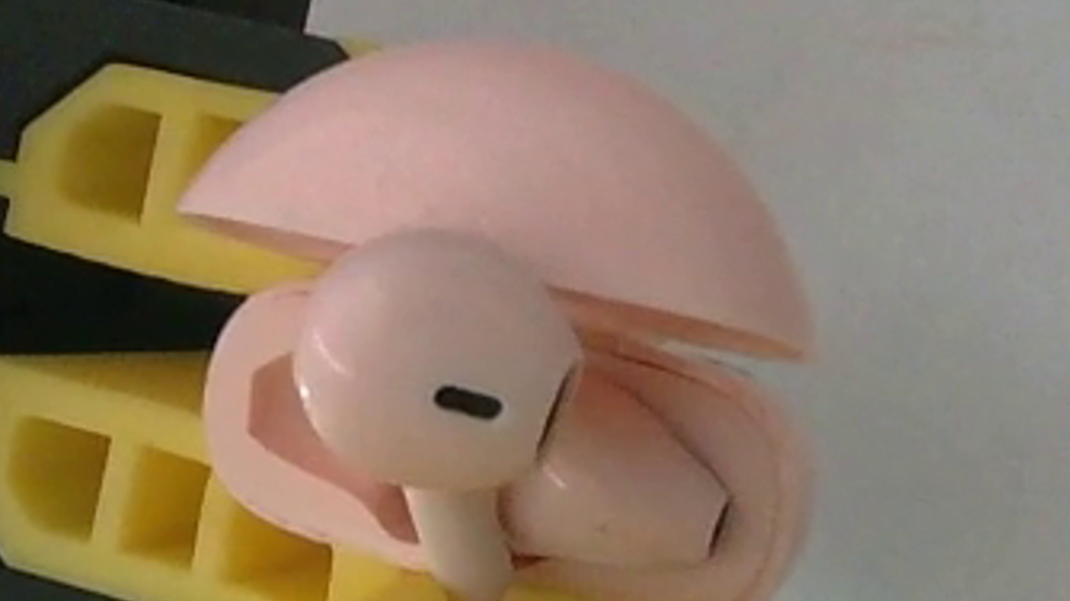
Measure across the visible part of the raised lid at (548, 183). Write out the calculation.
Physical span ≈ 3.7 cm
Opposite edges: (265, 111), (785, 244)
Span in pixels = √((785 - 265)² + (244 - 111)²) = 537 px
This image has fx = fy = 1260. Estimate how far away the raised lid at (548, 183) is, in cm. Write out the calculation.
Distance = focal length · physical span / span in pixels = 1260 · 3.7 / 537 = 8.7 cm
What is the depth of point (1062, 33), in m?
0.230
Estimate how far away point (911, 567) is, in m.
0.225
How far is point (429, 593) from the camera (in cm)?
8.7
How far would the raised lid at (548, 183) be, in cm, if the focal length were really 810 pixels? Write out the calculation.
Distance = focal length · physical span / span in pixels = 810 · 3.7 / 537 = 5.6 cm
